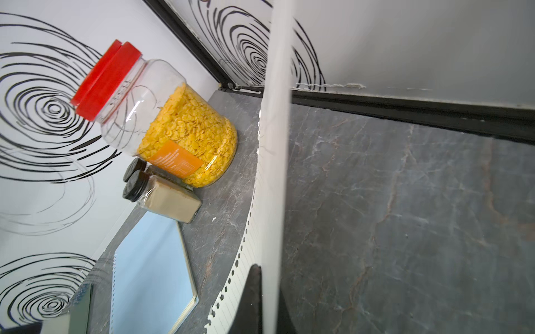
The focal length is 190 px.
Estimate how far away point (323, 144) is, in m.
0.226
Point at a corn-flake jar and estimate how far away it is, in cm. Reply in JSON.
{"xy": [158, 122], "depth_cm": 24.6}
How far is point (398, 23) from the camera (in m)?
0.175
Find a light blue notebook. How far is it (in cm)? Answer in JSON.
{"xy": [155, 298], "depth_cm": 29.0}
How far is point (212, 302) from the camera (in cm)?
22.3
